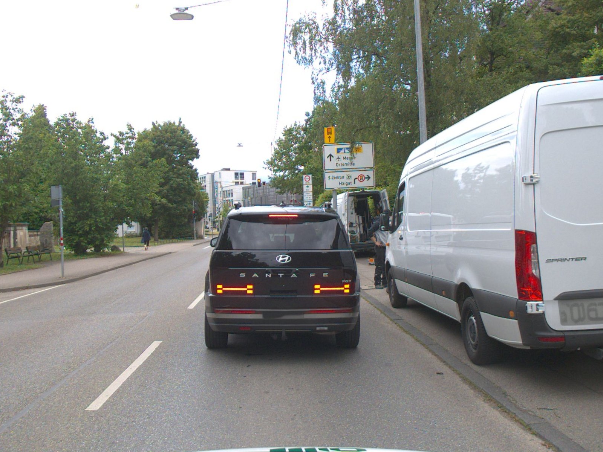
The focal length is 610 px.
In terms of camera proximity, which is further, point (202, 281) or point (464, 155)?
point (202, 281)

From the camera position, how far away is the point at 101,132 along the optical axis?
33.4m

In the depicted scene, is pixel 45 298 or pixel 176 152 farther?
pixel 176 152

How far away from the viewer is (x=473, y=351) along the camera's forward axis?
6.67 m

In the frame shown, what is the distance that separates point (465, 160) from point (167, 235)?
68621 mm

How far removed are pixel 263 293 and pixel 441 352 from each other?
228 cm

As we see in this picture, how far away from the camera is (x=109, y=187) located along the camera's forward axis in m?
33.1

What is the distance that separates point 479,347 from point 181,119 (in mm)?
58271

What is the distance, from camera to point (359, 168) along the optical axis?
2408 cm

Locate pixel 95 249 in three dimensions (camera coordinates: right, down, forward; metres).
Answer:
(-12.52, 1.35, 36.80)

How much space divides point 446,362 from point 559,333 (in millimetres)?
1907

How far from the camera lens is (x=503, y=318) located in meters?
5.78

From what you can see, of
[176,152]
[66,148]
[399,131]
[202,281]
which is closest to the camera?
[202,281]

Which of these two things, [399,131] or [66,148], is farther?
[66,148]

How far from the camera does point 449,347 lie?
24.3ft

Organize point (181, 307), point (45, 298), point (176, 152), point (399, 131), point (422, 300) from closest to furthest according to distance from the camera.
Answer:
point (422, 300) → point (181, 307) → point (45, 298) → point (399, 131) → point (176, 152)

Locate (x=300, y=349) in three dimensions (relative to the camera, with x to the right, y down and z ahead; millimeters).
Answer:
(-15, 1386, 7169)

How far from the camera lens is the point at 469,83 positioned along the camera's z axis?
19534 millimetres

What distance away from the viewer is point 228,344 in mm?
7367

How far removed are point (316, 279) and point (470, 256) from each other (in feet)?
5.47

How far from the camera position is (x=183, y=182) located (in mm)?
58787

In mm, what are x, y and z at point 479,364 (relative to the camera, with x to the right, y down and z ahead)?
(1896, 1406, 6557)

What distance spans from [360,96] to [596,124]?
18.3 metres
